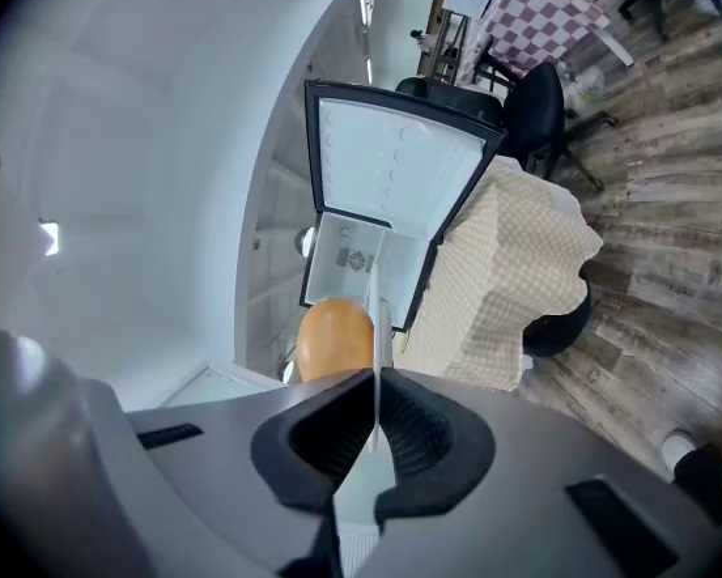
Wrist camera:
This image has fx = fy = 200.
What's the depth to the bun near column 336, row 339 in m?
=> Somewhere near 0.136 metres.
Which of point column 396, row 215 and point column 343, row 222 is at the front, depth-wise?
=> Point column 396, row 215.
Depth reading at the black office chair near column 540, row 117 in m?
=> 0.449 metres.
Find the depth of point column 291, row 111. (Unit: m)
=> I'd estimate 2.368 metres.
